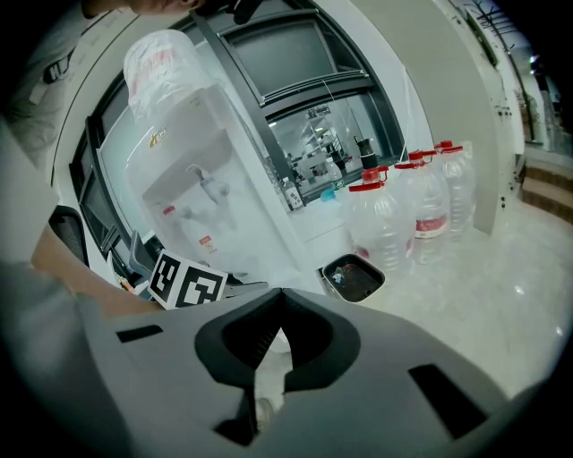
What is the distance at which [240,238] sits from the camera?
0.28 m

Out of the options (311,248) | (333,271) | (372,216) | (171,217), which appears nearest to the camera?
(171,217)

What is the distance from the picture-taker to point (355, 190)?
40.7 cm

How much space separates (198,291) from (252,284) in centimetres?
11.1

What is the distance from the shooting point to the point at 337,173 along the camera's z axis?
2.034ft

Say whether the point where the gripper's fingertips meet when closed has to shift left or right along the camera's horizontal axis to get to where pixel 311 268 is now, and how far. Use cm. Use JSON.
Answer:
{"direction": "right", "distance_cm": 6.5}

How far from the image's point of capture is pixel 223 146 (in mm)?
211

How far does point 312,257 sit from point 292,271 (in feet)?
1.29

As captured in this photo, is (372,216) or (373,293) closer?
(373,293)

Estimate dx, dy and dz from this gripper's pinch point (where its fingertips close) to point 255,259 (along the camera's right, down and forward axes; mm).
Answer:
(-60, 29, 195)

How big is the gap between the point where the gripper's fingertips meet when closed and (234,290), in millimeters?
138

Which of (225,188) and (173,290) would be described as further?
(225,188)

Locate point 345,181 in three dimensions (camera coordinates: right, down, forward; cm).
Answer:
(41.9, -30.2, 87.1)

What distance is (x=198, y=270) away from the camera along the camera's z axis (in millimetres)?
146

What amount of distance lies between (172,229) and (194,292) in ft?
0.64

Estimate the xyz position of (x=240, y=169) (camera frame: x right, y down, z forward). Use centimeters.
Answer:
(-8.3, -10.3, 23.5)

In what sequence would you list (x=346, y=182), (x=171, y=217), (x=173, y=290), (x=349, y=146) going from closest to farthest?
(x=173, y=290) < (x=171, y=217) < (x=346, y=182) < (x=349, y=146)

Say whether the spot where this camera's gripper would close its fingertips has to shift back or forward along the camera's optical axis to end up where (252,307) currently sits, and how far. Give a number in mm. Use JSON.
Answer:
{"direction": "back", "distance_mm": 32}

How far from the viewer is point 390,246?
1.382 feet

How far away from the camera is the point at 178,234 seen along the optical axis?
258 millimetres

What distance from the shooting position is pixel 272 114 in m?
0.71

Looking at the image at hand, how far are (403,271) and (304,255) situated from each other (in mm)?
530

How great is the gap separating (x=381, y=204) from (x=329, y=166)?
0.33m

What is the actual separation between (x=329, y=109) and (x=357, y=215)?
3.907ft

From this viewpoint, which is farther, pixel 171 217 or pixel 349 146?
pixel 349 146

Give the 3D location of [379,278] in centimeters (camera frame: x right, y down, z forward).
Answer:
(34.0, 19.6, 41.0)

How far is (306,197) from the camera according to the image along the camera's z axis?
0.89 metres
